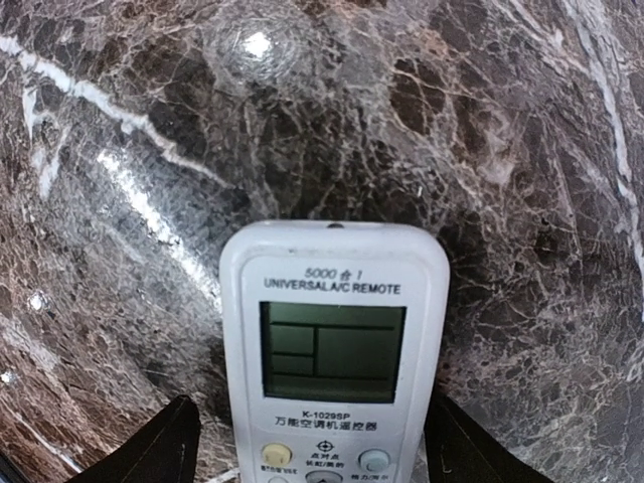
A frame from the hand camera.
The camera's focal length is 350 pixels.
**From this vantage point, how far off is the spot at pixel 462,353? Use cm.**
around 9.1 cm

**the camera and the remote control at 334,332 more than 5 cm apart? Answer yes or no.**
yes

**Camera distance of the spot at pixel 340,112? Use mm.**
around 82 mm

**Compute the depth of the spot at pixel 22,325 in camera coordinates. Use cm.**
around 10.7 cm

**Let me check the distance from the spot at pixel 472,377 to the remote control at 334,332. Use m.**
around 0.053 m

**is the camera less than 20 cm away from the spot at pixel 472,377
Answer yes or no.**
yes

